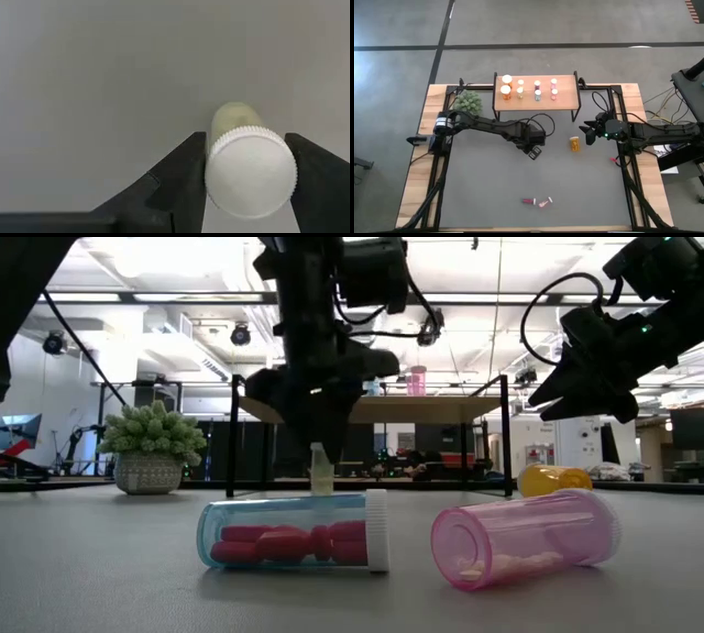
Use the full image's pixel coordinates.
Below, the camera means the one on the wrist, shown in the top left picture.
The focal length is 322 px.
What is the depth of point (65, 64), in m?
0.151
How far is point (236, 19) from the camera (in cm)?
14.6
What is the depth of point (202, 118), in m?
0.154
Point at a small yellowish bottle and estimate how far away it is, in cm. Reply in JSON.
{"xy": [243, 160], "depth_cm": 8.7}
